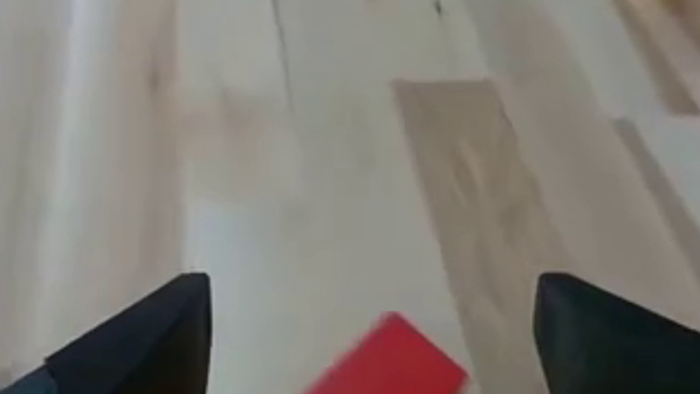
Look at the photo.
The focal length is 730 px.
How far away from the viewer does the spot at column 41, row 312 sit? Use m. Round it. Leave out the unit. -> 0.22
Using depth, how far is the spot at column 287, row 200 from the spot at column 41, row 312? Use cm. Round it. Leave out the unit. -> 9
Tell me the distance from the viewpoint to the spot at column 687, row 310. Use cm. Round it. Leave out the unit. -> 25
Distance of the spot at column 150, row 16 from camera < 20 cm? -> no
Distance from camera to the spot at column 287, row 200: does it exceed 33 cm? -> no
